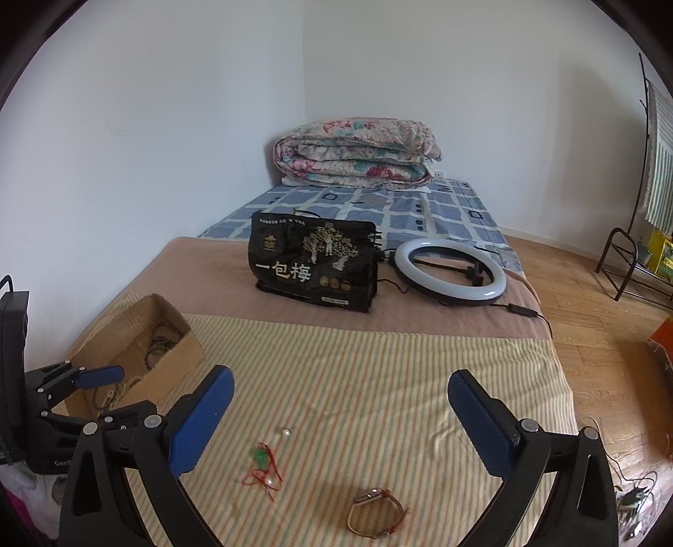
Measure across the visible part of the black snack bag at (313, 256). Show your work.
Physical span ~ 15.2 cm
Opposite edges: (308, 303), (319, 217)
Span in pixels = sqrt((319 - 308)**2 + (303 - 217)**2) = 87 px
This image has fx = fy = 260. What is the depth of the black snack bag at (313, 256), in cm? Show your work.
Distance = focal length * physical span / span in pixels = 260 * 15.2 / 87 = 45.4 cm
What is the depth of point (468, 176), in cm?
132.2
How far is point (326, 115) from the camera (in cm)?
131.3
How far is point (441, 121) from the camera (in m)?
1.167
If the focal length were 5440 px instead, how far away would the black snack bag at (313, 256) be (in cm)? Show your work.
Distance = focal length * physical span / span in pixels = 5440 * 15.2 / 87 = 950.4 cm
